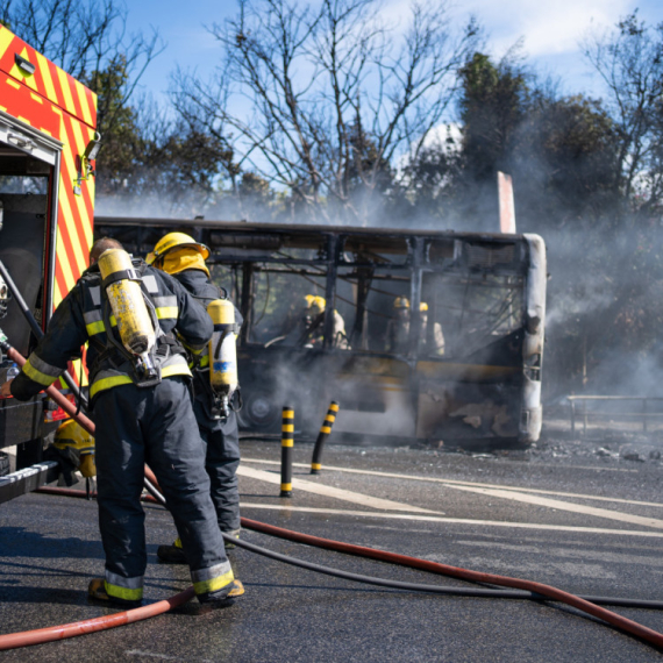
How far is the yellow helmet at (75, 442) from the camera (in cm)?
407.8
